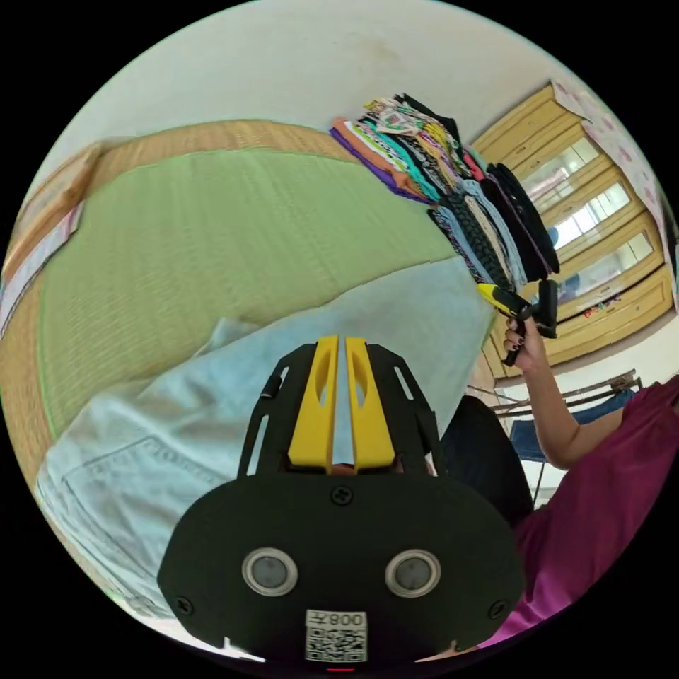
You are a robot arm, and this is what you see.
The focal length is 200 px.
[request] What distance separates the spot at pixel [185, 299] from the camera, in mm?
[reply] 232
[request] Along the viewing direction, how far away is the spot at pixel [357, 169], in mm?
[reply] 612
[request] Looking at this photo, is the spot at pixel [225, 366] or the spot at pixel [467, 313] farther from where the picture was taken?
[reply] spot at pixel [467, 313]
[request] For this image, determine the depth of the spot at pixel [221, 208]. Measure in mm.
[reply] 296
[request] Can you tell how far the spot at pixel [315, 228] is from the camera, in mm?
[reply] 397
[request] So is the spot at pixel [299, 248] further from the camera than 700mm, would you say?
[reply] No
